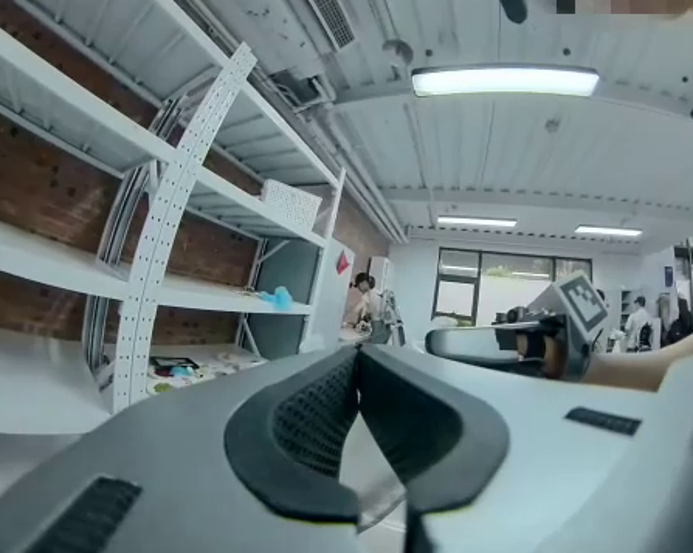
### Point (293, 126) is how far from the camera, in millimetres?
1873 mm

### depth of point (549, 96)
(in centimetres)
116.7 cm

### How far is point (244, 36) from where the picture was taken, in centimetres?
94.3 cm

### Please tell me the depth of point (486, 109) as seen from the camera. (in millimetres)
1546 mm

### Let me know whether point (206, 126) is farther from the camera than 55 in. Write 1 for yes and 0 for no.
0

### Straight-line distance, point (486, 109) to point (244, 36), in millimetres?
2036 mm

